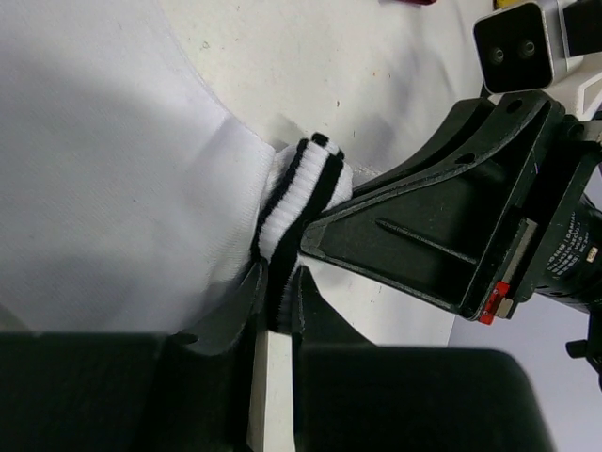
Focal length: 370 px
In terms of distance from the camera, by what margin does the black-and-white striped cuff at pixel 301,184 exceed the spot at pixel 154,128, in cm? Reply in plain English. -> Around 3.2 cm deeper.
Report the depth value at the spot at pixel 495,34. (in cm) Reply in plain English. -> Estimated at 19.2 cm.
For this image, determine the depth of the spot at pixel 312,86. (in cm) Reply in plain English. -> Roughly 17.1 cm.
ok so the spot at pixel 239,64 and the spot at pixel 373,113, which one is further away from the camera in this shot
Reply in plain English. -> It would be the spot at pixel 373,113.
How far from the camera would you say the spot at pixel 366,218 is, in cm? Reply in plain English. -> 15.1 cm, roughly.
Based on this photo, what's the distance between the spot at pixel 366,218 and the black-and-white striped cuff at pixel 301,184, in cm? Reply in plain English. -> Around 3.1 cm, point to point.
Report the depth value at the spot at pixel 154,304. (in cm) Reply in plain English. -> Roughly 12.4 cm.
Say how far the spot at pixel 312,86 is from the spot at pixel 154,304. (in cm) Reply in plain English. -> It comes to 11.7 cm.
